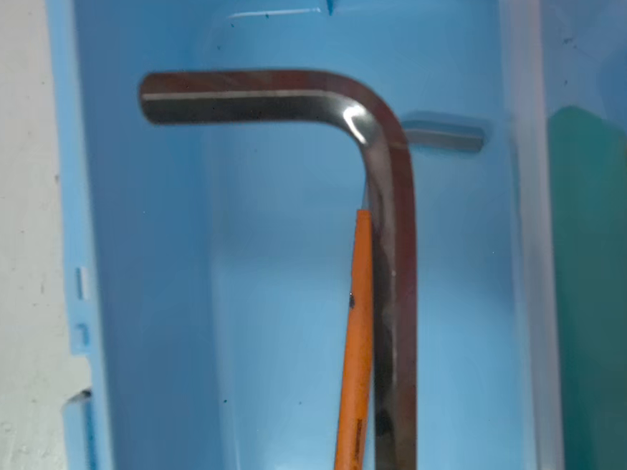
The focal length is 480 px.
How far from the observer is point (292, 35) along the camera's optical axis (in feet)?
0.599

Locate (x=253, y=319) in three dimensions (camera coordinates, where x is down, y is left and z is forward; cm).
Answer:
(3.0, 2.1, 18.5)

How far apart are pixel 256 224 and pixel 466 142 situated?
8.3cm

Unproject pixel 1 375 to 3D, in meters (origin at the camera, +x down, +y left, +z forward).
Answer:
(0.050, 0.114, 0.200)

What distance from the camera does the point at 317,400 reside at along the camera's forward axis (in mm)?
182

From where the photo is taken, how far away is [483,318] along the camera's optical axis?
17.4 cm

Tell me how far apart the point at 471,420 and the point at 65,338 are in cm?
15.5

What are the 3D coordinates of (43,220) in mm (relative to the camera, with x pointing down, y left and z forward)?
(-5, 97, 198)

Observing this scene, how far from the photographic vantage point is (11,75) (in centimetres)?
19.9

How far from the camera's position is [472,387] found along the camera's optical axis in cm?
17.5

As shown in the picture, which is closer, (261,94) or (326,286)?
(261,94)

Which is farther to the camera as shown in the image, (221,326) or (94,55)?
(221,326)

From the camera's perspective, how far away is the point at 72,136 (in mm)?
119

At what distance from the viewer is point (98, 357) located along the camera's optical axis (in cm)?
11.8

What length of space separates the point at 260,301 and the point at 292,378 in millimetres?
29

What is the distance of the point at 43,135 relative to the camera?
0.198 m

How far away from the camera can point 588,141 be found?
0.087 m

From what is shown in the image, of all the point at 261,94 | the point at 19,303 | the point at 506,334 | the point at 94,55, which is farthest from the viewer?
the point at 19,303

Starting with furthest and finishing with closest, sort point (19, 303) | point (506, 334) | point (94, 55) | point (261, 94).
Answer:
1. point (19, 303)
2. point (506, 334)
3. point (94, 55)
4. point (261, 94)

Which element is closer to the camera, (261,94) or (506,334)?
(261,94)

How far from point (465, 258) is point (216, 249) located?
0.092m

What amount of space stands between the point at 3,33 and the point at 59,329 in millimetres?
104

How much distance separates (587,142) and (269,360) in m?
0.134
